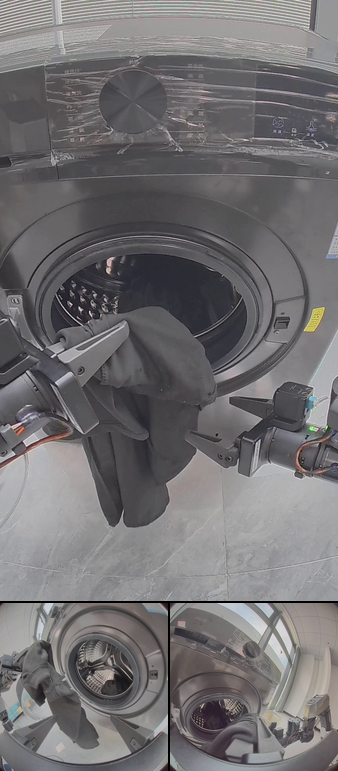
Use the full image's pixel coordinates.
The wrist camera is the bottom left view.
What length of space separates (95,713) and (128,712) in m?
0.224

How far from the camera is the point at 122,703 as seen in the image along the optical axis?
0.626ft

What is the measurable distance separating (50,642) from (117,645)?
31.6cm

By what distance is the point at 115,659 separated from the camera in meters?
0.346

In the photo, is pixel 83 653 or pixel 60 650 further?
pixel 83 653

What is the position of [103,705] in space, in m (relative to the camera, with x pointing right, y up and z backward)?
(0.101, -0.098, -0.278)

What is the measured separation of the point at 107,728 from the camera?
0.410 m

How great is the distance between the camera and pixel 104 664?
0.432 metres

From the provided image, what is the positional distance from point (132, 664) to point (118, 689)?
262mm

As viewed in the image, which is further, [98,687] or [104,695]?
[98,687]

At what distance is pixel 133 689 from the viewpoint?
135mm

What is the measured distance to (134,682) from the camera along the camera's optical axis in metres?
0.123

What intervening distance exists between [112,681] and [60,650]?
359 millimetres

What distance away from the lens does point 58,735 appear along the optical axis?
513mm

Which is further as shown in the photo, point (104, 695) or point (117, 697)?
point (104, 695)

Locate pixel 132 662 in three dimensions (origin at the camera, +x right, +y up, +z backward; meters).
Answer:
(0.114, 0.057, -0.102)

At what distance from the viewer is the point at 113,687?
0.343 meters
